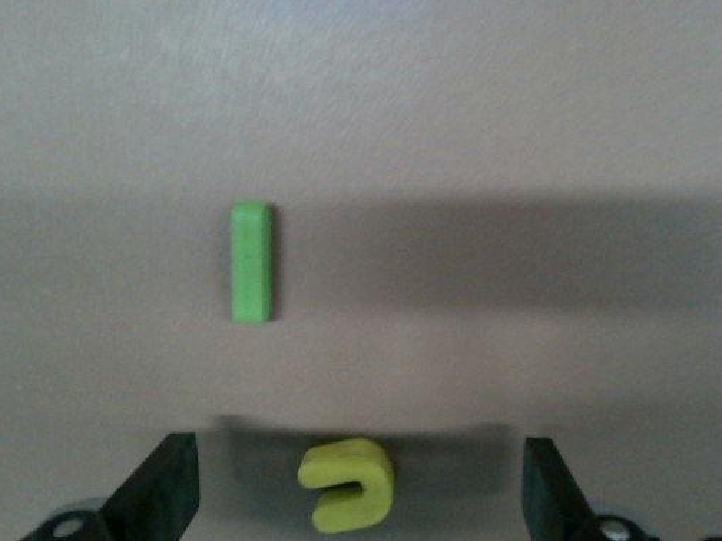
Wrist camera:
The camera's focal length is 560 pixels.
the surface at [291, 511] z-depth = 0.169 meters
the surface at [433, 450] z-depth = 0.158 meters
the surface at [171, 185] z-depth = 0.151 meters
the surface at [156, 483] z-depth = 0.130 meters
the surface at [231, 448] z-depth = 0.166 meters
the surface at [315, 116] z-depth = 0.142 meters
